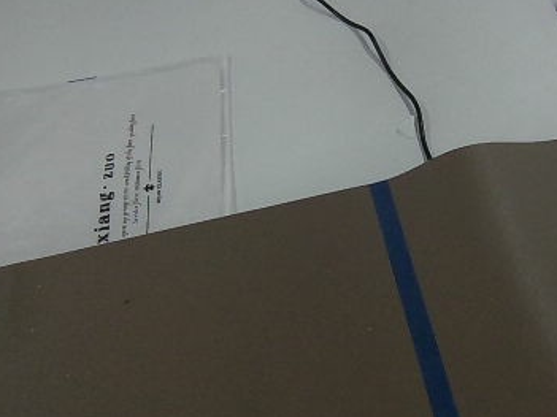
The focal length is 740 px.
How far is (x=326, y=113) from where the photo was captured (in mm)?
573

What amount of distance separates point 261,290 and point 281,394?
0.180 feet

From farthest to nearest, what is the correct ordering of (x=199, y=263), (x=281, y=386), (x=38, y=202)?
(x=38, y=202) → (x=199, y=263) → (x=281, y=386)

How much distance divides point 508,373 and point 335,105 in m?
0.31

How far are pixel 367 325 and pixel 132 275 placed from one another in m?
0.12

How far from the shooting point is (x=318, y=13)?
0.65 m

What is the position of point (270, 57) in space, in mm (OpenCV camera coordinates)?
(-6, -126, 625)

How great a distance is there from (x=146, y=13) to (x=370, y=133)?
26.8 cm

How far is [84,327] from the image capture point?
36.7cm

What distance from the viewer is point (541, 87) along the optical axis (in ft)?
1.79

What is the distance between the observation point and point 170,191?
551mm

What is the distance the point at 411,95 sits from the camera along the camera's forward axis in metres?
0.56

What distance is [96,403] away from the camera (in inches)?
13.42

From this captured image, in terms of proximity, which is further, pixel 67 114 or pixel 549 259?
pixel 67 114

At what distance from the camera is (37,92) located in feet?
2.13

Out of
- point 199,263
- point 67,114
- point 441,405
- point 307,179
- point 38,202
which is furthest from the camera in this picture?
point 67,114

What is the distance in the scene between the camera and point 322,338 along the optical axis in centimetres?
33.6

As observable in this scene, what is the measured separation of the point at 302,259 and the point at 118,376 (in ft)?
0.33

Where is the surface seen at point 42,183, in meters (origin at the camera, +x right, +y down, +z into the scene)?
(-0.177, -0.019, 0.581)

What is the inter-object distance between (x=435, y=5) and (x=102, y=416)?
0.45 metres

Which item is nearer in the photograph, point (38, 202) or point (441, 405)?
point (441, 405)

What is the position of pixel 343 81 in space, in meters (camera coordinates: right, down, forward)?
(0.052, -0.102, 0.591)

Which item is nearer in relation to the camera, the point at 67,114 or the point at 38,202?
the point at 38,202
